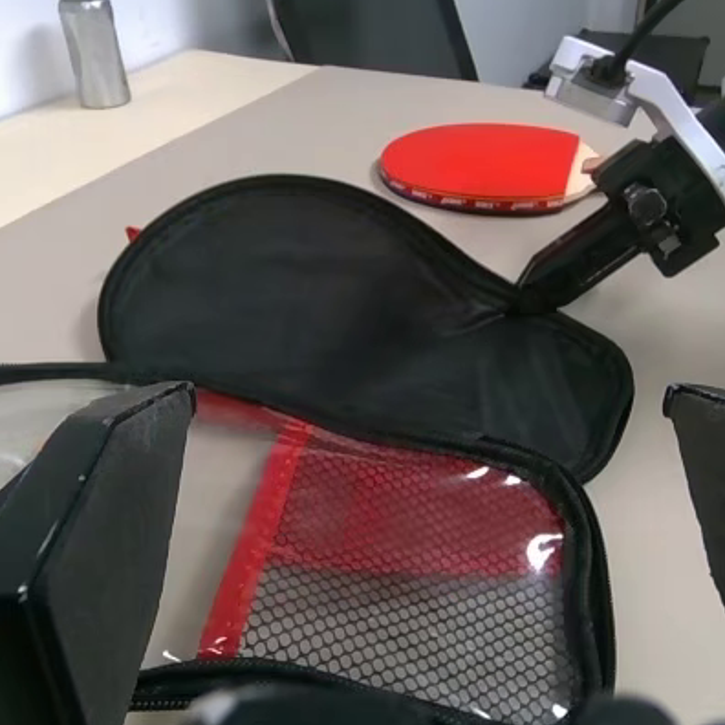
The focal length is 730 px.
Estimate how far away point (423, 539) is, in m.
0.248
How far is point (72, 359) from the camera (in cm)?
34.5
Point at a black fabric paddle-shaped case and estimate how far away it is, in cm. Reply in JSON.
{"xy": [293, 292], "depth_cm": 38.5}
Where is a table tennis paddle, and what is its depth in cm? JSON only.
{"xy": [456, 158], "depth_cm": 55.1}
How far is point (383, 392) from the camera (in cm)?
32.8
